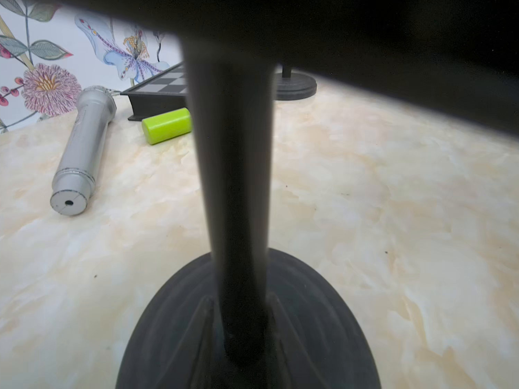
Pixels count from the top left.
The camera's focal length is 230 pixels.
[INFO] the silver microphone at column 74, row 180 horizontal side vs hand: left
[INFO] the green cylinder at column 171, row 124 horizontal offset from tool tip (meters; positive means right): -0.087
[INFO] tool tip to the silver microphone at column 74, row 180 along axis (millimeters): 113
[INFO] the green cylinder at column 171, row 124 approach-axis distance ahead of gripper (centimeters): 22.9
